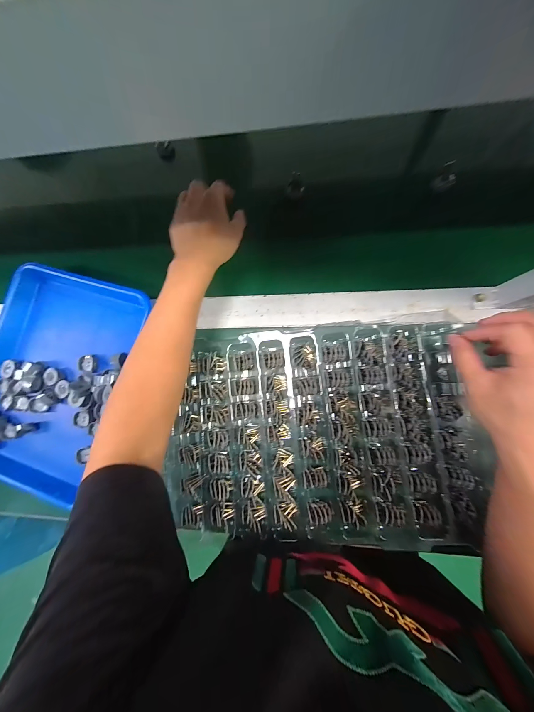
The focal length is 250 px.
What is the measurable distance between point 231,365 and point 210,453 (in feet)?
0.408

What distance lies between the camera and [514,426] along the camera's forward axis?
0.224 meters

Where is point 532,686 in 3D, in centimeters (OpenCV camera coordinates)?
(19.6, 24.4, 18.3)

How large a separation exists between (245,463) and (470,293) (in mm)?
389

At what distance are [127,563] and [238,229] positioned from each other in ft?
1.171

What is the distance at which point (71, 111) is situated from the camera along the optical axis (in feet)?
2.620

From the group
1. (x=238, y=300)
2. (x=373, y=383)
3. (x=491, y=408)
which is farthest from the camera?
(x=238, y=300)

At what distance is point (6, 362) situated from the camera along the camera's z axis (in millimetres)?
403

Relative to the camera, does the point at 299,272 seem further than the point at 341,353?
Yes

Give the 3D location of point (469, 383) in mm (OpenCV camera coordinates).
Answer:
(203, 27, 248)

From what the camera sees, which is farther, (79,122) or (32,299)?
(79,122)

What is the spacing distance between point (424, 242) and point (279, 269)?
0.997 ft

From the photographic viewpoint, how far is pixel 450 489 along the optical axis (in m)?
0.299

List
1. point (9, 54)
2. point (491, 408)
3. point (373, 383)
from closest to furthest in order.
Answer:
point (491, 408) < point (373, 383) < point (9, 54)

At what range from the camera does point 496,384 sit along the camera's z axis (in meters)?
0.228

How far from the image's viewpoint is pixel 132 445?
246mm

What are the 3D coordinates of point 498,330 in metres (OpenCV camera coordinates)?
(0.222, -0.025, 0.237)

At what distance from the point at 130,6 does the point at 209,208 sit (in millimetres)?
933

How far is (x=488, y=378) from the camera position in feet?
0.765

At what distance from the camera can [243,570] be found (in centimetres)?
24.8

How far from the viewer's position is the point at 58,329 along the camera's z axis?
1.363 ft

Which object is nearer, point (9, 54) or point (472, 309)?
point (472, 309)

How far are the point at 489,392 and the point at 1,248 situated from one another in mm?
1919
